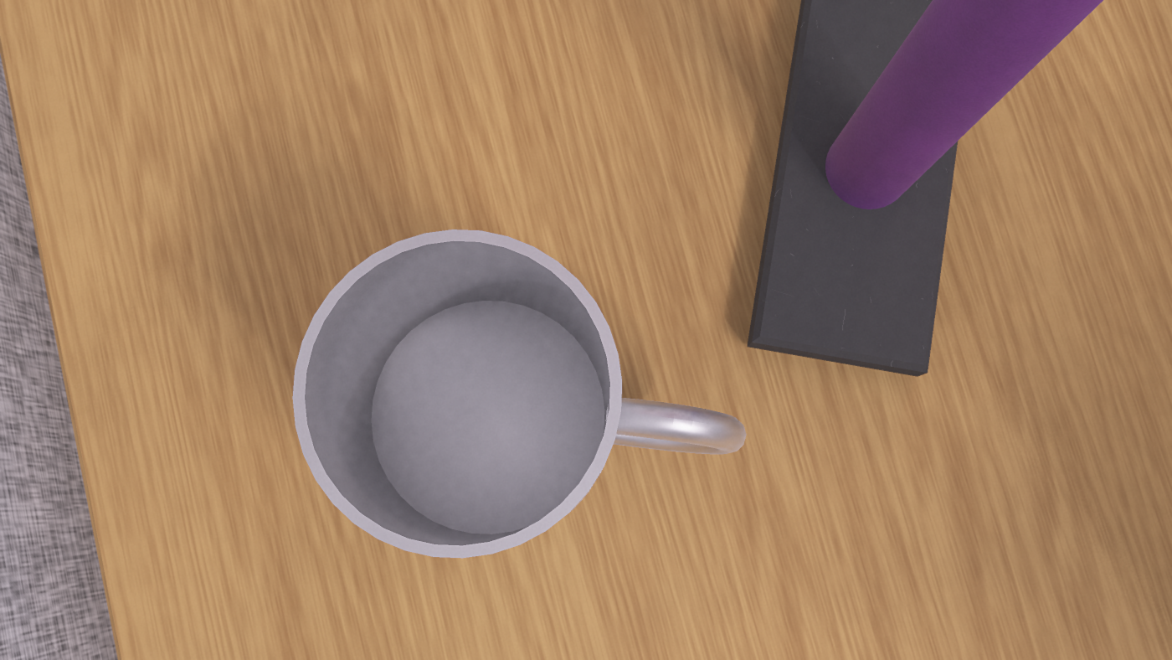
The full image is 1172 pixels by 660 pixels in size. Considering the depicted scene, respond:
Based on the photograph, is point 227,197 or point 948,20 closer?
point 948,20

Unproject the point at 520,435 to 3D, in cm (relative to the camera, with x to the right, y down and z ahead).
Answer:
(-2.1, 3.4, 35.6)

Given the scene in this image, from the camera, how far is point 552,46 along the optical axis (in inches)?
14.99

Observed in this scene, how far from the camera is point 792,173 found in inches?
14.10

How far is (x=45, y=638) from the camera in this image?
40.1cm

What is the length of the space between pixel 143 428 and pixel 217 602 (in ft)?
0.204

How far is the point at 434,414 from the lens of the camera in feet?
1.172

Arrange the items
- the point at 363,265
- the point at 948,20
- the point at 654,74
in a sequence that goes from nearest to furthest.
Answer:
the point at 948,20 < the point at 363,265 < the point at 654,74

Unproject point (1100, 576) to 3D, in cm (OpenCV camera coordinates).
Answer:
(16.6, 8.0, 35.3)

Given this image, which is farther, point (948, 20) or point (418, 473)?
point (418, 473)

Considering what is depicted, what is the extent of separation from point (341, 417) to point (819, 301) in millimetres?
154

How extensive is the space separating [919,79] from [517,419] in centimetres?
16.5

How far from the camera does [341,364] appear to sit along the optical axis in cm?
30.7

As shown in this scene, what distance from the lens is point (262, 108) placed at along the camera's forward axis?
377mm

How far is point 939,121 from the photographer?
27.4 cm

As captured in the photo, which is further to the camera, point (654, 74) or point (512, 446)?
point (654, 74)

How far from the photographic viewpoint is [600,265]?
0.369 meters

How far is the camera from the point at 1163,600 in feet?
1.155

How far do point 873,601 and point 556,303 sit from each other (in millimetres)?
142

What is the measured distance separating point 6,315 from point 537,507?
239 millimetres

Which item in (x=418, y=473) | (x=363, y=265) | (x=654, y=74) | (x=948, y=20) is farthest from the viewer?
(x=654, y=74)

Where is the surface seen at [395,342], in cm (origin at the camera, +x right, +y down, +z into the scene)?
(-6.2, 0.4, 35.6)
